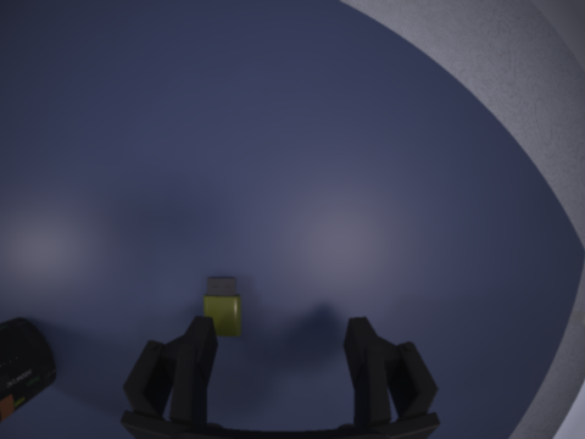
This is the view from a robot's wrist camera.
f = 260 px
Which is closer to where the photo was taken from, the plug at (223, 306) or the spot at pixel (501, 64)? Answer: plug at (223, 306)
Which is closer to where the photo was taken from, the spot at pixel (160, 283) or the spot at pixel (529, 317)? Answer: spot at pixel (160, 283)
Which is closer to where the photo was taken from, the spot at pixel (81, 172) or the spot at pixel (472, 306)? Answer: spot at pixel (81, 172)
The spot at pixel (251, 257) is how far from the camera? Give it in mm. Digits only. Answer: 131
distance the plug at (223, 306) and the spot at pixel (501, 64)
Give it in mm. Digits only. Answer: 2212
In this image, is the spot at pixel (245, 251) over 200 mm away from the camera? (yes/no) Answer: No.
